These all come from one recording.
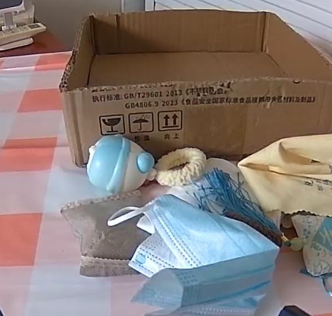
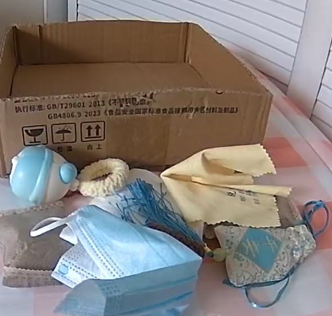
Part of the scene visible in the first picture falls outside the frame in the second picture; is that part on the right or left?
Left.
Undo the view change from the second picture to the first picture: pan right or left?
Right.
